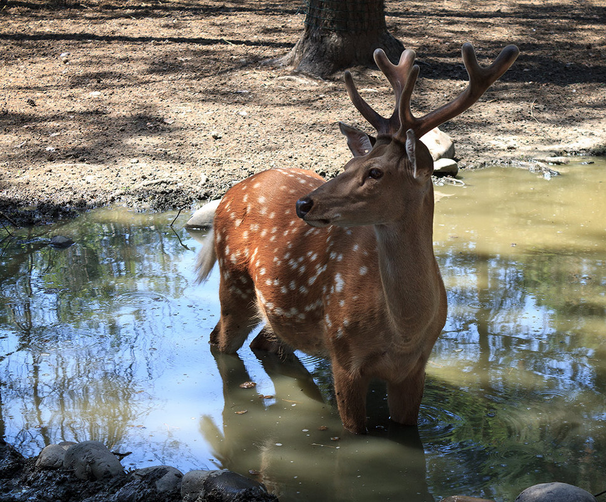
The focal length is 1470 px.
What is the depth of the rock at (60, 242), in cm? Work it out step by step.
Edge pixels: (50, 239), (73, 243)
True span: about 20.3 cm
Span in the image = sqrt((73 - 50)^2 + (243 - 239)^2) = 23 px
Depth = focal length * true span / span in the image = 1470 * 20.3 / 23 = 1297.4 cm
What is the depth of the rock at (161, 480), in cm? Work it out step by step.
Edge pixels: (132, 473), (181, 480)
True span: about 23.5 cm
Span in the image = sqrt((181 - 132)^2 + (480 - 473)^2) = 49 px
Depth = focal length * true span / span in the image = 1470 * 23.5 / 49 = 705.0 cm
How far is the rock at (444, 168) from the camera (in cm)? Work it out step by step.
Edge pixels: (433, 167), (458, 167)
True span: about 26.8 cm
Span in the image = 458 - 433 = 25 px
Depth = focal length * true span / span in the image = 1470 * 26.8 / 25 = 1575.8 cm
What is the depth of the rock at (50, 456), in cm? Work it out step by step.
Edge pixels: (38, 456), (64, 456)
True span: about 13.1 cm
Span in the image = 64 - 38 = 26 px
Depth = focal length * true span / span in the image = 1470 * 13.1 / 26 = 740.7 cm
